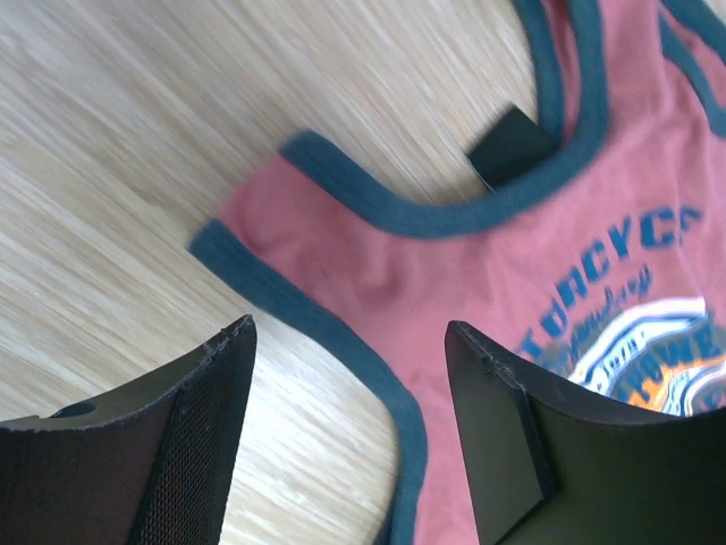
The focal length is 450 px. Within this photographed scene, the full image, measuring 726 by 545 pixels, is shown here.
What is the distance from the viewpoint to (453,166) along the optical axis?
8.98 inches

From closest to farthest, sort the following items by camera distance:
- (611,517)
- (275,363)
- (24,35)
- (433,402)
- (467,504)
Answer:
(611,517) → (24,35) → (275,363) → (433,402) → (467,504)

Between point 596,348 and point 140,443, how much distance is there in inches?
11.62

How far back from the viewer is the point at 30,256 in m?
0.171

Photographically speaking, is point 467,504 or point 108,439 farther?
point 467,504

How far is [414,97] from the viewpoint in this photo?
0.212 m

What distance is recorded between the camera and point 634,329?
30.4 cm

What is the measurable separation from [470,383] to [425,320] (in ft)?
0.401

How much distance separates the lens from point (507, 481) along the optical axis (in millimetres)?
92

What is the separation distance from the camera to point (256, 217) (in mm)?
199

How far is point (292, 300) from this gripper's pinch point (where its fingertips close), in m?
0.071

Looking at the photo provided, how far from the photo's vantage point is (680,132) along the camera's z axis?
0.280m

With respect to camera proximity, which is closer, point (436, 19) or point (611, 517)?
point (611, 517)

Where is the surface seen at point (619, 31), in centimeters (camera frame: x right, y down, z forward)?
(14.1, -13.4, 24.3)

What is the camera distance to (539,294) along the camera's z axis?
0.873ft

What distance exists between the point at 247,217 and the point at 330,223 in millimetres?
38

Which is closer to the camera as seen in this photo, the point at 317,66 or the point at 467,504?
the point at 317,66

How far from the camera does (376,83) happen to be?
20.4 cm

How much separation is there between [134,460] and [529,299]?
23.8cm

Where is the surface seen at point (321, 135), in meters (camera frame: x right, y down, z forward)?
(-0.019, -0.063, 0.200)

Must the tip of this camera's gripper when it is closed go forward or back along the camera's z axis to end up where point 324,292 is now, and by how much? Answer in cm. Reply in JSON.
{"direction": "forward", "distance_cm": 6.9}

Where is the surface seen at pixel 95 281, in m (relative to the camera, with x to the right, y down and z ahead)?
(-0.110, 0.002, 0.181)

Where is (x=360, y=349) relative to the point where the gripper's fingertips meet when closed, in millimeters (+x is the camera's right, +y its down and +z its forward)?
(1, 20, 84)

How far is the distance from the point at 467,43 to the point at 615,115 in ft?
0.330

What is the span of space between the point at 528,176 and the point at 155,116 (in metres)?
0.185

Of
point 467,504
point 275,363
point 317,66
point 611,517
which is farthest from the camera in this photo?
point 467,504

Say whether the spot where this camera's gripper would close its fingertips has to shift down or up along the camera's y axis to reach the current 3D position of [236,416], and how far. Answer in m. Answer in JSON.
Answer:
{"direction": "down", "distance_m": 0.022}
